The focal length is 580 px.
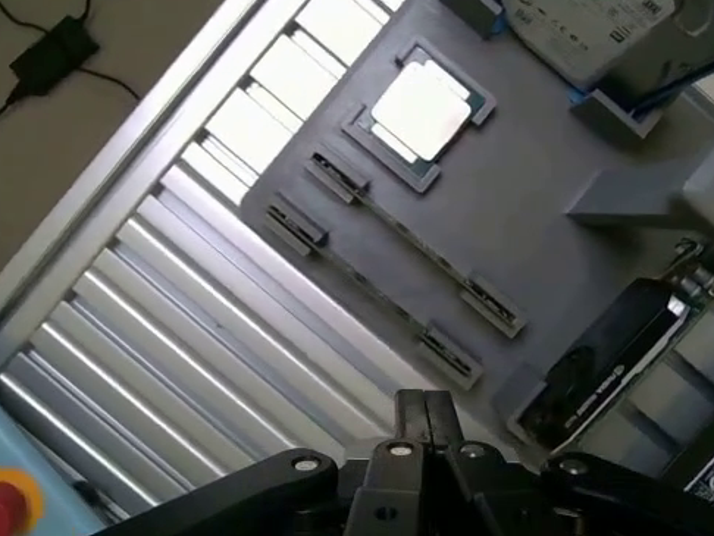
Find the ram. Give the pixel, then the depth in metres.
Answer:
(410, 241), 0.315 metres

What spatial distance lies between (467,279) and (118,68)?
111.5cm

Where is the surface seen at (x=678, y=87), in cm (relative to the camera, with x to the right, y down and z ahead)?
(13.9, -7.8, 24.0)

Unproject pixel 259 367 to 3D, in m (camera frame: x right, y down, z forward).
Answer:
(-0.057, 0.058, 0.342)

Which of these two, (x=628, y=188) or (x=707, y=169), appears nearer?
(x=707, y=169)

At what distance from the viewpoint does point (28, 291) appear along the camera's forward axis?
1.128ft

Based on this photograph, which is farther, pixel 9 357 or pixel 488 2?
pixel 9 357

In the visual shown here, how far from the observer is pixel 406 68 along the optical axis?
0.985 feet

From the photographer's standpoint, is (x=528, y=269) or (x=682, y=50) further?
(x=528, y=269)

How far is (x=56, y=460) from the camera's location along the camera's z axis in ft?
1.14

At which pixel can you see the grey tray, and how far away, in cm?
[539, 222], 31.6 cm

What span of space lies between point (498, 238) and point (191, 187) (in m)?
0.18

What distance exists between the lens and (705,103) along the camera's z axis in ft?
1.03

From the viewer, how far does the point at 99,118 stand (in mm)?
1199

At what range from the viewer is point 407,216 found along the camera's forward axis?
1.049 feet

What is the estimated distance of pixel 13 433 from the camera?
1.008 ft

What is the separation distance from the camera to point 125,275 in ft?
1.11

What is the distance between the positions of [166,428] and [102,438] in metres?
0.04

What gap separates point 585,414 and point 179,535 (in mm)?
209
